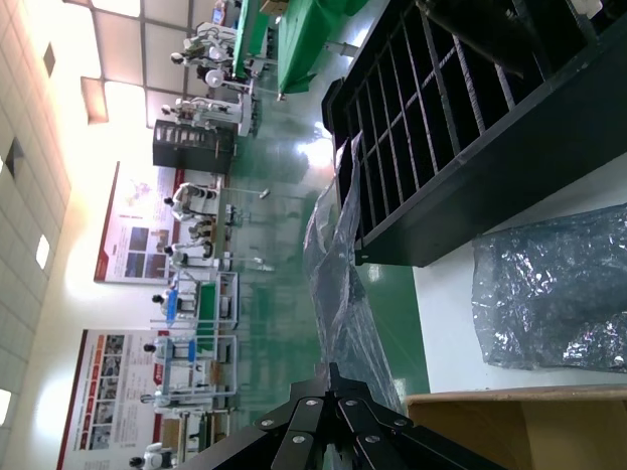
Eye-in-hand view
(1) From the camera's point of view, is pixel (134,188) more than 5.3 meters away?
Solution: yep
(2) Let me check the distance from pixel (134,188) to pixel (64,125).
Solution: The 3D distance between pixel (134,188) and pixel (64,125) comes to 1.5 meters.
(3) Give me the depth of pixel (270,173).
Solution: Pixel (270,173) appears at a camera distance of 5.1 meters.
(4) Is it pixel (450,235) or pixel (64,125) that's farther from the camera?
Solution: Out of pixel (450,235) and pixel (64,125), the one further from the camera is pixel (64,125).
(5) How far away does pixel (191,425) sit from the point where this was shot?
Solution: Pixel (191,425) sits 5.7 meters from the camera.
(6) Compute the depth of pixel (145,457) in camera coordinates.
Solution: Looking through the camera, pixel (145,457) is about 5.7 meters away.
